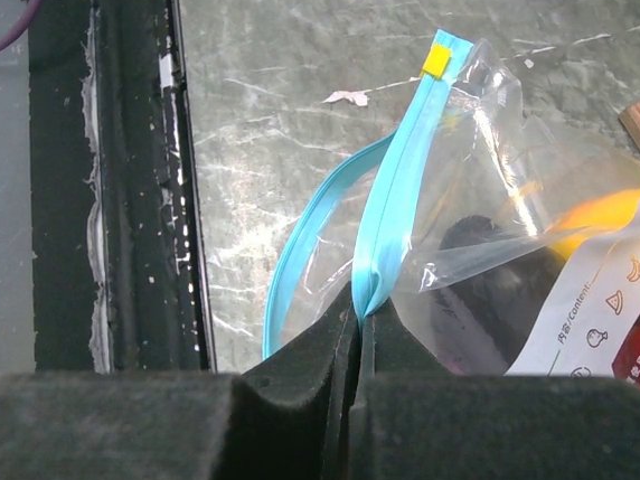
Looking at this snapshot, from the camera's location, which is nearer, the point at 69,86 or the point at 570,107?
the point at 570,107

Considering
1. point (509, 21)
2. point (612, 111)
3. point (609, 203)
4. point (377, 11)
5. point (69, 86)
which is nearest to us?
point (609, 203)

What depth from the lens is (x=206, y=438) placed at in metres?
0.03

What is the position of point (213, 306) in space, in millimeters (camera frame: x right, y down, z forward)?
(-71, 44, 340)

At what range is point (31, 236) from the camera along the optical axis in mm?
381

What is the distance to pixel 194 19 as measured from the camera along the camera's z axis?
0.40m

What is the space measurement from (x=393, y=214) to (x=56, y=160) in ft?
1.12

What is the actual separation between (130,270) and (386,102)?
0.711 feet

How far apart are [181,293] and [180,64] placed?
0.18 m

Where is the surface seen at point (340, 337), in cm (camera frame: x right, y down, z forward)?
(0.5, 2.0, 9.9)

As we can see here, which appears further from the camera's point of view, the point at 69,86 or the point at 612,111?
the point at 69,86

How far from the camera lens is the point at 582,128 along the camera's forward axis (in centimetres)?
31.1

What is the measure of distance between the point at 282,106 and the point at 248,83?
0.04 meters

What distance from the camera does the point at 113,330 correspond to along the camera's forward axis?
13.71 inches

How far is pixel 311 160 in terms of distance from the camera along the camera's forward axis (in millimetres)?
350

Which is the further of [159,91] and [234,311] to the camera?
[159,91]

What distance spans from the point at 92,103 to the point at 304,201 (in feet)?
0.63

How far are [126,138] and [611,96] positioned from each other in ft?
1.17

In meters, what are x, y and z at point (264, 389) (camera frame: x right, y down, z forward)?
(-0.008, 0.022, 0.072)

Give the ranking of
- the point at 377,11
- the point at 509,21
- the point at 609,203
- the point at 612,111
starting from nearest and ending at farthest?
the point at 609,203
the point at 612,111
the point at 509,21
the point at 377,11

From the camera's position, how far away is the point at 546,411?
0.03m

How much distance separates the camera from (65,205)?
1.247ft

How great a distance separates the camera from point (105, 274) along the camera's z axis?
14.17 inches
